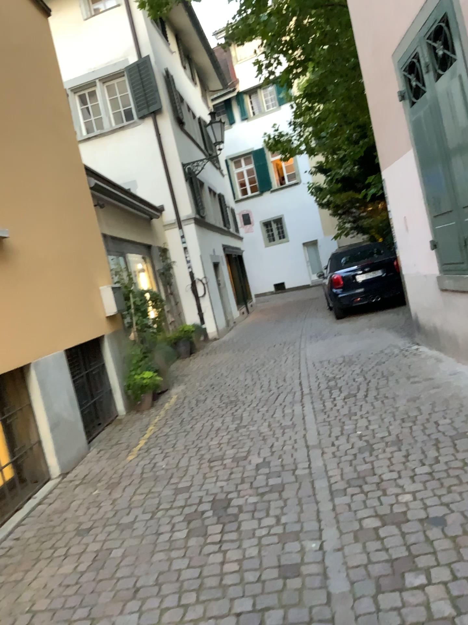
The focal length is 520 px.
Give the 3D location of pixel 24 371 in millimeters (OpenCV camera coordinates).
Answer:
(-1676, 525, 4199)

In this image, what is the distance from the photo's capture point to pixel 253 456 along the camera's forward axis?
3.89m

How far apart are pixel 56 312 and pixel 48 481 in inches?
58.9

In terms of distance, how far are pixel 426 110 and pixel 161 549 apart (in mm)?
3960

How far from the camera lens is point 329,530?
2.62 metres

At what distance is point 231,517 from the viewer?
2979 millimetres

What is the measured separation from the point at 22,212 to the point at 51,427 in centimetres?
190

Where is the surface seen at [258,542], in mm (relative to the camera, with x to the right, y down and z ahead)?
(130, 1197, 2650)

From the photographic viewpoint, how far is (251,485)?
337cm

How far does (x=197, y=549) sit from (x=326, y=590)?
0.79 meters

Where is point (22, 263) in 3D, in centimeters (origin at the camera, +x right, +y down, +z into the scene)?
(-176, -35, 437)

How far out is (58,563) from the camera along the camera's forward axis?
9.34 feet

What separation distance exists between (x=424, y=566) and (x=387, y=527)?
35cm

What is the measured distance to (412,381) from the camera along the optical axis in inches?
191

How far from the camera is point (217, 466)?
152 inches

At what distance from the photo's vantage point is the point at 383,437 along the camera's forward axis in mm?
3660

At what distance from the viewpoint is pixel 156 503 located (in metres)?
3.40
